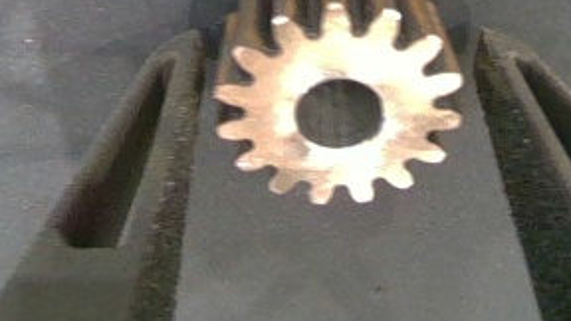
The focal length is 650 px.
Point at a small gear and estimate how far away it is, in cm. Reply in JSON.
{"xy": [363, 66], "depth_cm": 10.0}
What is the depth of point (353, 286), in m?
0.175
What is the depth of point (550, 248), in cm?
8.9
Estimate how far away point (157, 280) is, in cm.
8.0
